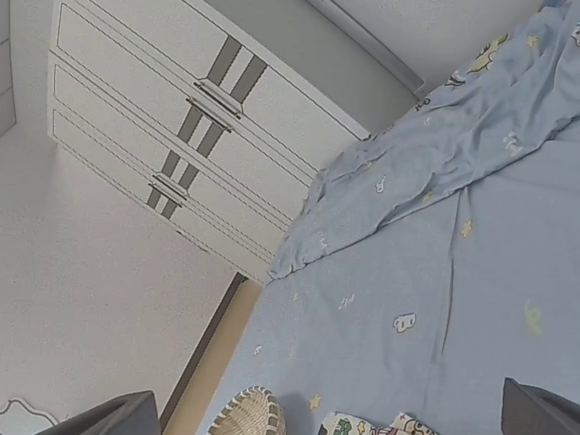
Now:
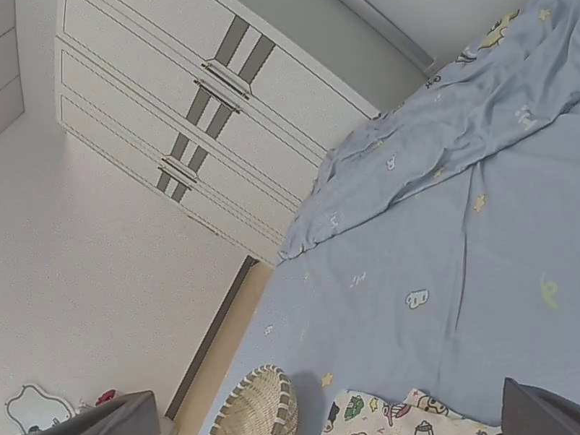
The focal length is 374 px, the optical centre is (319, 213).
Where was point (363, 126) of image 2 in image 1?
[353, 148]
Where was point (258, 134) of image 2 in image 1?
[250, 153]
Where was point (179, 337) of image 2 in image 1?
[167, 354]
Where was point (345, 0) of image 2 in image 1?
[337, 22]
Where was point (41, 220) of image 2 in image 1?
[30, 234]
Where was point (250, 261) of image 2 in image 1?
[240, 279]
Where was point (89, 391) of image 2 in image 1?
[75, 407]
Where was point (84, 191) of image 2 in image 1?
[74, 205]
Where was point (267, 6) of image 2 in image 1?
[260, 26]
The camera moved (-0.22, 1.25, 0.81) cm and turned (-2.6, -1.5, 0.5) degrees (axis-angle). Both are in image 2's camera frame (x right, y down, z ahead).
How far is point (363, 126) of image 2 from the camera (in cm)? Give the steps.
In image 1: (353, 148)
Lens distortion: small
Corrected for the turn = (353, 148) rotated by (2.6, 1.5, -0.5) degrees = (363, 130)
Disparity in y = 130 - 126 = 4 px, too small to triangulate
Depth ~ 138.4 cm
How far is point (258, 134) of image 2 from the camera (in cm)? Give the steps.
In image 1: (250, 153)
Lens distortion: small
Corrected for the turn = (250, 153) rotated by (2.6, 1.5, -0.5) degrees = (259, 136)
Disparity in y = 136 - 134 = 2 px, too small to triangulate
Depth ~ 170.0 cm
